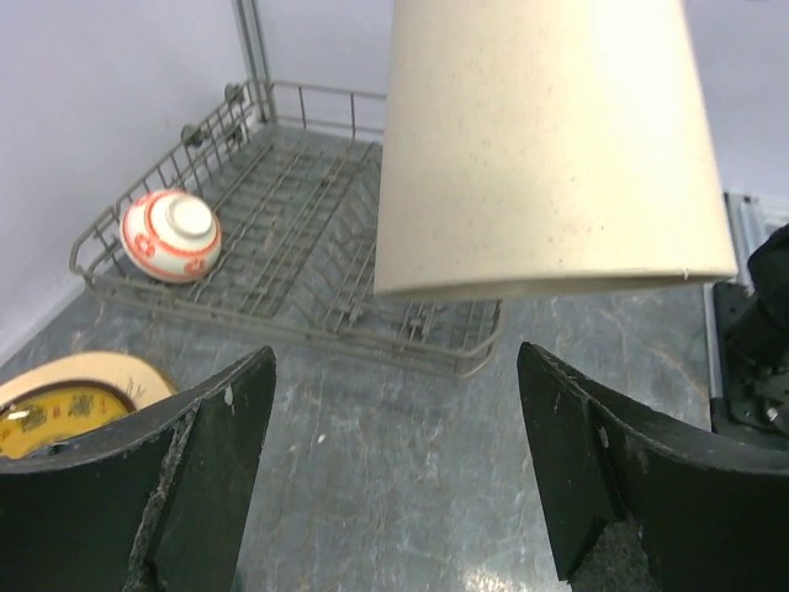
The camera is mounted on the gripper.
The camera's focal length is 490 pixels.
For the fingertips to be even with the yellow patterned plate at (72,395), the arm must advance 5.3 in.
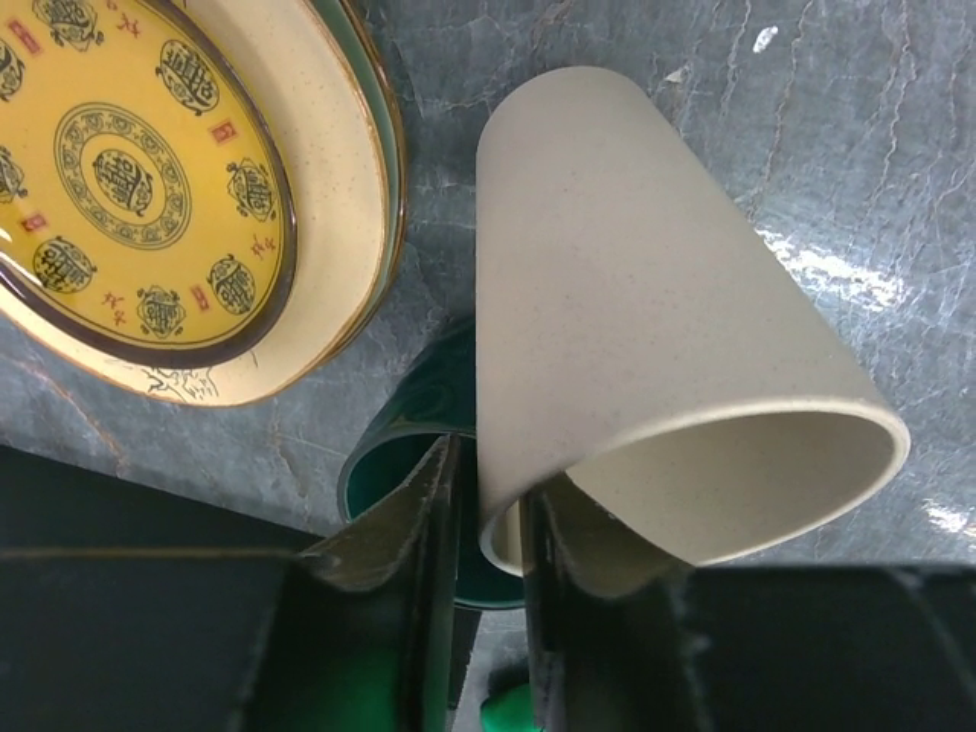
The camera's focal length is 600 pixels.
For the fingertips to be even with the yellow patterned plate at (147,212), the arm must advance 4.4 in.
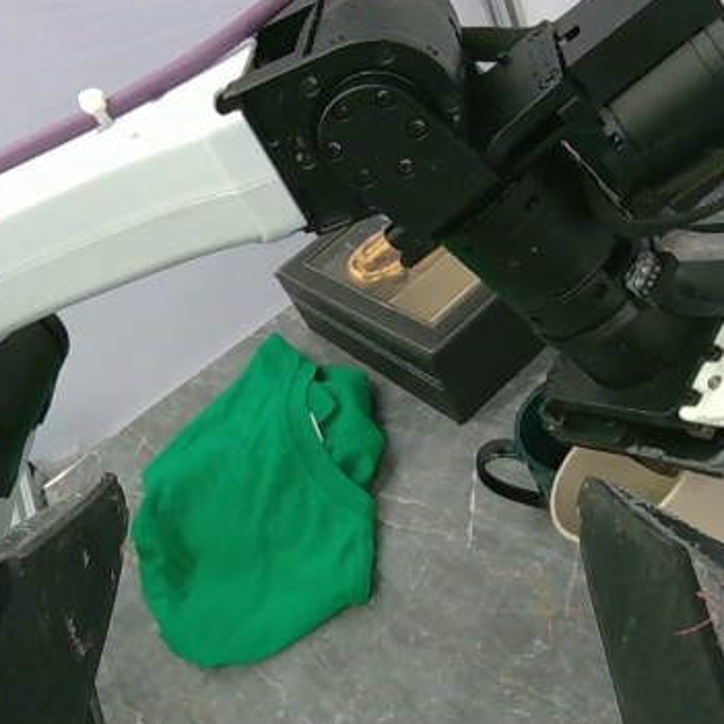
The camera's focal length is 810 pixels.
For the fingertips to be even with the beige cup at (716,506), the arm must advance 4.5 in.
